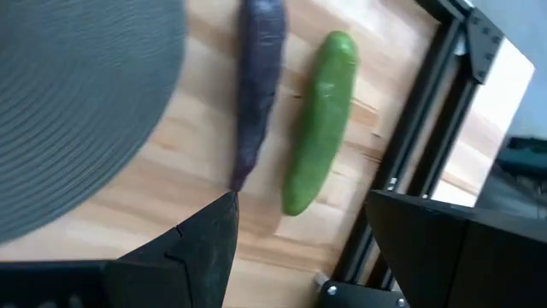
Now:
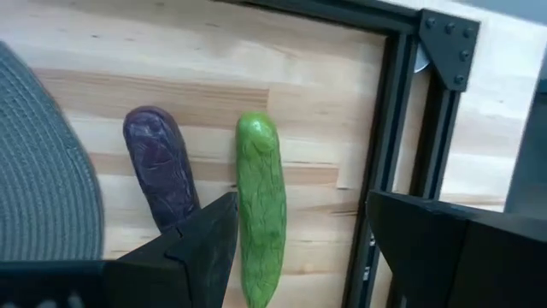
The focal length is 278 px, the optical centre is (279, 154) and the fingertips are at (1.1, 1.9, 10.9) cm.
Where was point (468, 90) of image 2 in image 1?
[485, 85]
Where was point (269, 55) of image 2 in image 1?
out of view
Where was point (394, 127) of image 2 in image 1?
[430, 97]
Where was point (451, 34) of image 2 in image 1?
[487, 35]
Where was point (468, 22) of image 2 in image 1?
[498, 31]
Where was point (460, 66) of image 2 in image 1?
[485, 63]
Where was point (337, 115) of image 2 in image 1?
[388, 69]
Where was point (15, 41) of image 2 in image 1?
out of view
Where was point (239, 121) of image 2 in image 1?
[329, 35]
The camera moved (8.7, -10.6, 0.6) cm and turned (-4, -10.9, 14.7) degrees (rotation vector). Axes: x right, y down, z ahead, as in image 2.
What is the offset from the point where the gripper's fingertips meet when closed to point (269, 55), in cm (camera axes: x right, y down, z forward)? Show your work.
Same point in image 1: out of view, so can't triangulate
Depth by eye ≈ 22.9 cm
Right of the camera = (x - centre x) × depth / focal length = (269 - 279) × 22.9 / 278 = -0.8 cm
Down from the camera = (y - centre y) × depth / focal length = (55 - 154) × 22.9 / 278 = -8.2 cm
Offset = (right, down, depth) - fingertips = (-0.8, -8.2, 22.9) - (1.1, 1.9, 10.9) = (-1.9, -10.1, 12.0) cm
Between the fingers? no
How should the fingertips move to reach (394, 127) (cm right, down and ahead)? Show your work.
Same point in image 1: (430, 97)
Lens distortion: small
Corrected for the turn = (430, 97) rotated by (4, 10.9, -14.7) degrees = (485, 18)
Parallax in y = 18 - 127 = -109 px
Pixels from centre = 18 - 154 = -136 px
Depth = (focal length × move down - pixels from centre × move ahead) / parallax = (278 × (-10.6) - (-136) × 0.6) / (-109) = (-2946.8 - (-81.6)) / (-109) = -2865.2 / (-109) = 26.3 cm
Right of the camera = (x - centre x) × depth / focal length = (394 - 279) × 26.3 / 278 = 10.9 cm
Down from the camera = (y - centre y) × depth / focal length = (127 - 154) × 26.3 / 278 = -2.6 cm
Offset = (right, down, depth) - fingertips = (10.9, -2.6, 26.3) - (1.1, 1.9, 10.9) = (9.8, -4.5, 15.4) cm
Between the fingers? no
